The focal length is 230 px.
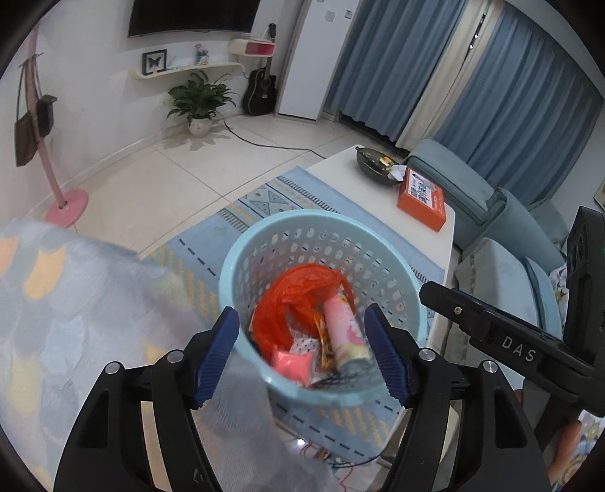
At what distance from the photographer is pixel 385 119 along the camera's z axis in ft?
7.052

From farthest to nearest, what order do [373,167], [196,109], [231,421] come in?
[196,109] → [373,167] → [231,421]

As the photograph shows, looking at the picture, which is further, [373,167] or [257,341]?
[373,167]

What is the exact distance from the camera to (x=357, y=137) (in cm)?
237.6

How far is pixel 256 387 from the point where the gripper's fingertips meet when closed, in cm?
6.1

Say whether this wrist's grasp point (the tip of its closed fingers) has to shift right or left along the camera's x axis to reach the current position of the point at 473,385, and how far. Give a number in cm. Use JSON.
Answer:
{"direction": "right", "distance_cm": 6.0}

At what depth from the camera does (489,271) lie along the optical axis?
3.089 ft

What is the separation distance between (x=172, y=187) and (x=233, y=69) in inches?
50.66

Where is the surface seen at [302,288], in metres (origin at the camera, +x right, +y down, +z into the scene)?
(-0.001, 0.053, 0.326)

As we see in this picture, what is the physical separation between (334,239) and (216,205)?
3.264 feet

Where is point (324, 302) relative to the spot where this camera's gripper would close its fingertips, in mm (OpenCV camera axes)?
(35, 48, 236)

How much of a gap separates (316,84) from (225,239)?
216.3 centimetres

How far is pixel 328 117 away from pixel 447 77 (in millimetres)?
1521

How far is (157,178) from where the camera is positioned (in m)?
1.188

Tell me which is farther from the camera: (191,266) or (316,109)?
(316,109)

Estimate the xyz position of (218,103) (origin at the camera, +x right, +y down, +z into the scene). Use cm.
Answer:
(-63.4, -110.5, 140.5)

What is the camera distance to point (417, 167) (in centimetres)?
138.1

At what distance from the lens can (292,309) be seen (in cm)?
33.2

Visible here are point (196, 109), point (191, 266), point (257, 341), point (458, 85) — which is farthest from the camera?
point (458, 85)

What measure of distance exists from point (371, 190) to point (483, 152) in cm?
192.1

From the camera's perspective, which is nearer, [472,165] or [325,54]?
[325,54]

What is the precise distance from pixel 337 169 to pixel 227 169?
0.806 meters

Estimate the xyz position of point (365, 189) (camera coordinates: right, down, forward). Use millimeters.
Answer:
(258, -254, 916)

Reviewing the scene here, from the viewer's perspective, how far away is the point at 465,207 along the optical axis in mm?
1310

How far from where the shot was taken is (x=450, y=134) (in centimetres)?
188.5

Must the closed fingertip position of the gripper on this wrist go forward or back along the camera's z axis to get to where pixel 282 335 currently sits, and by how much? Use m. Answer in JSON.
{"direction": "forward", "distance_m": 0.195}

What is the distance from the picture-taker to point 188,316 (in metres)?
0.148
